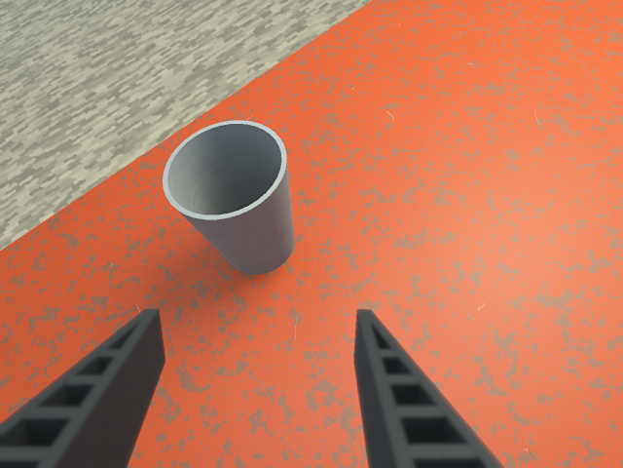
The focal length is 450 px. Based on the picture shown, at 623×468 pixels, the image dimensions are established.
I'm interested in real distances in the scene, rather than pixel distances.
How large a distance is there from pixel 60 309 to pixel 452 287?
0.931 feet

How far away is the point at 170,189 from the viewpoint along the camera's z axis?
26.9 cm

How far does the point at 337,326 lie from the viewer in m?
0.301

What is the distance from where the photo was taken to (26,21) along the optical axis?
2024mm

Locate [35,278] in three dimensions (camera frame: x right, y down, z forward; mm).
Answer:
(-217, 35, 357)

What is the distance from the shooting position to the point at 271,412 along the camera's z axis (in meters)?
0.278

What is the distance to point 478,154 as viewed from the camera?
358 millimetres

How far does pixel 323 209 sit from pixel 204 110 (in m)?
1.307

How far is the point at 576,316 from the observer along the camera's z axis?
0.282 metres

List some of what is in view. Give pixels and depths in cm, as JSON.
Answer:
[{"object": "cup", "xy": [232, 183], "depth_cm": 32.4}]

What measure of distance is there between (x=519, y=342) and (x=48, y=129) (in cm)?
175.7

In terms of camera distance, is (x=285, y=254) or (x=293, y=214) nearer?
(x=285, y=254)

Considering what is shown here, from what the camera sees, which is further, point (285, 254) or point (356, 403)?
point (285, 254)

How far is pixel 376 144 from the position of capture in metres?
0.379

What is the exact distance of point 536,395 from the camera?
261 mm

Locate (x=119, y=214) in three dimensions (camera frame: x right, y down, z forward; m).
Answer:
(-0.161, -0.017, 0.380)

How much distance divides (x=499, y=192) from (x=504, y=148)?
0.044m

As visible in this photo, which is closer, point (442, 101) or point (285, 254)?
point (285, 254)
